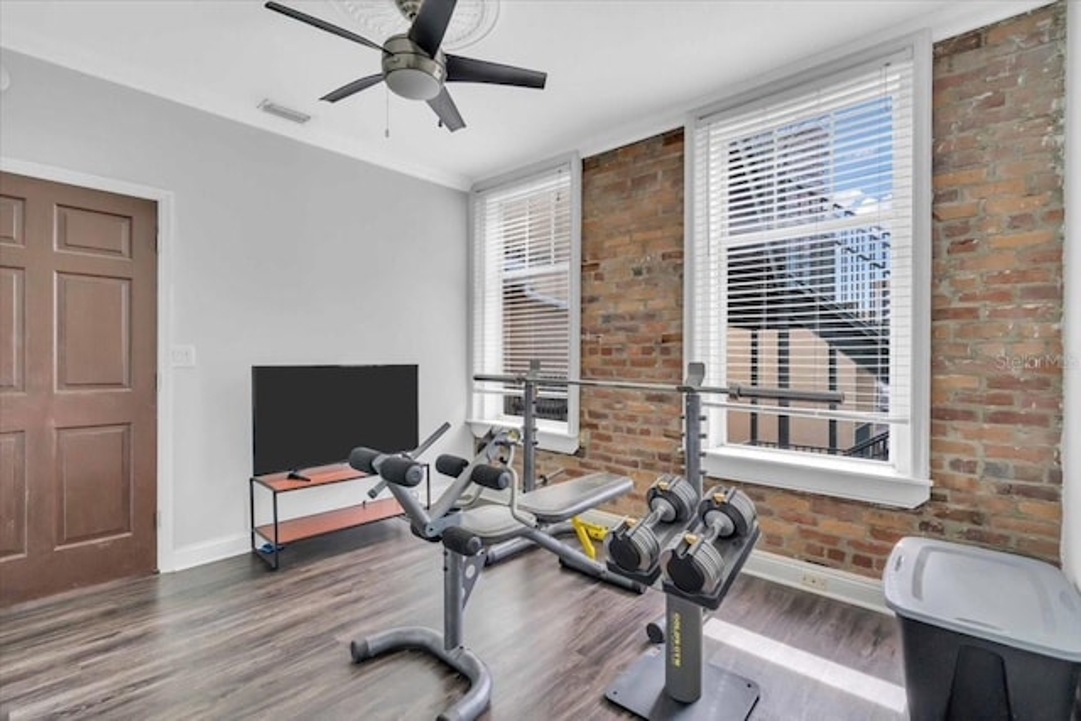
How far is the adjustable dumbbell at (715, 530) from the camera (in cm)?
161.2
